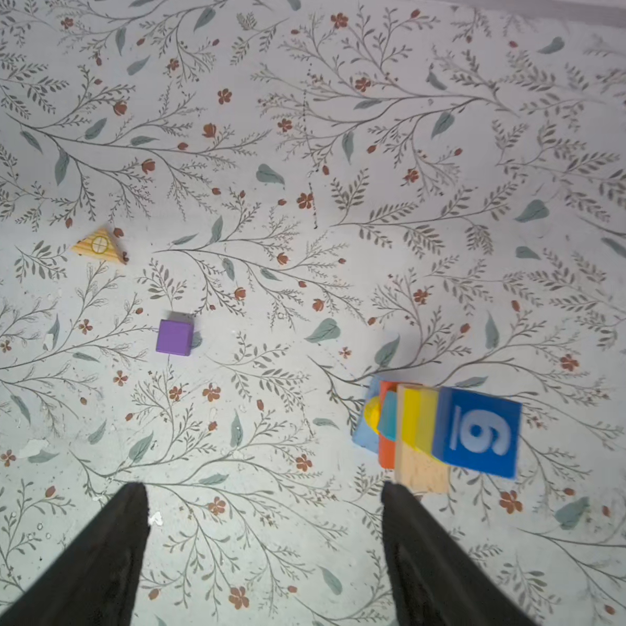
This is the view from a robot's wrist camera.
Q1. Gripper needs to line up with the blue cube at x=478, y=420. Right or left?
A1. Right.

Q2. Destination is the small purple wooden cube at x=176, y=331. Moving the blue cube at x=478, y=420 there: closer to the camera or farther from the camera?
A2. Farther.

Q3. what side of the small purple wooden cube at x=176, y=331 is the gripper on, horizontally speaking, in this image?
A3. Right.

